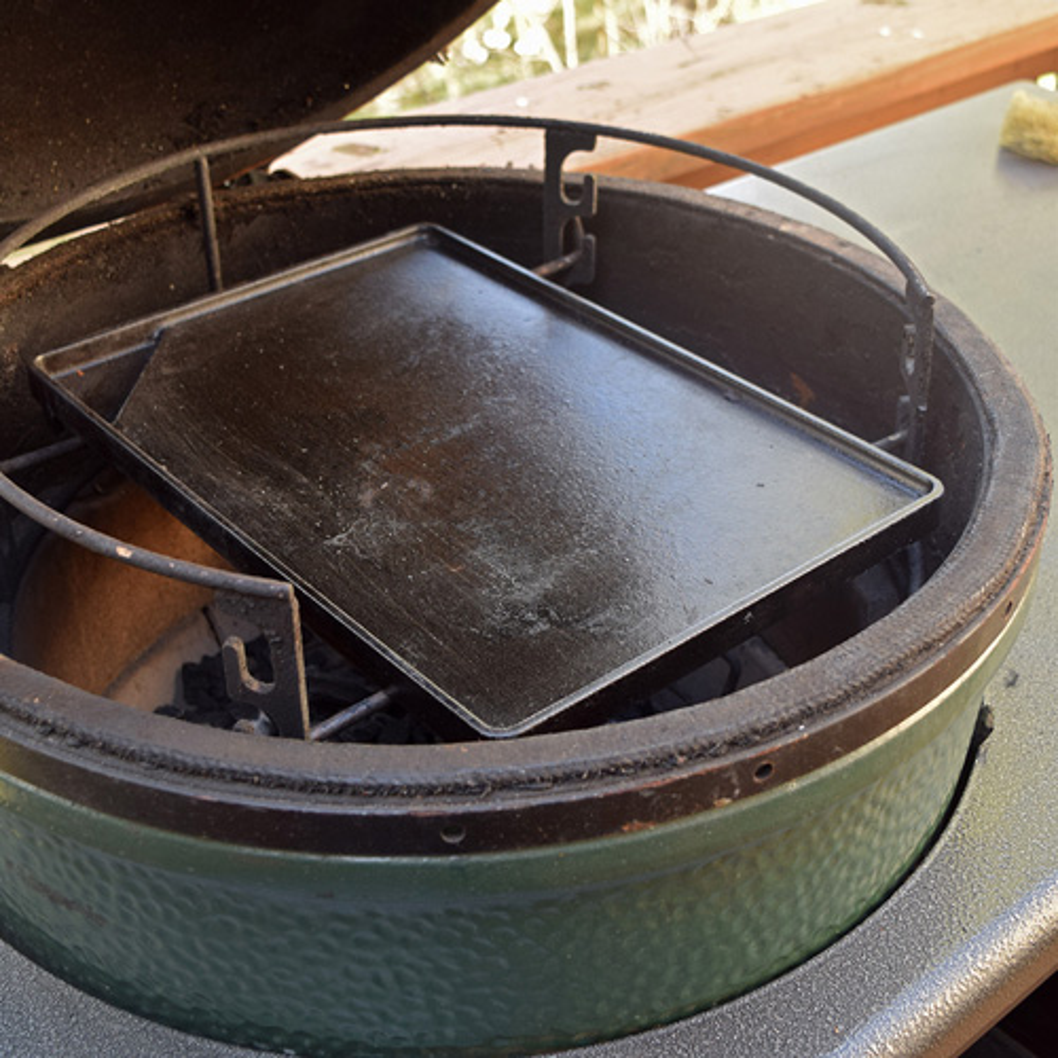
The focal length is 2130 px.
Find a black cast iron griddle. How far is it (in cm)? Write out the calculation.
Pixel: (479, 468)
Edges: (34, 367), (910, 538)
Size in the image = √((910 − 34)² + (538 − 367)²) = 893 px
Actual size ≈ 42.0 cm
Depth = focal length × actual size / size in the image = 2130 × 42.0 / 893 = 100.2 cm
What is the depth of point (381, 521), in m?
0.97
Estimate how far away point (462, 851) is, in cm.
78.4
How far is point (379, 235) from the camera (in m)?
1.23
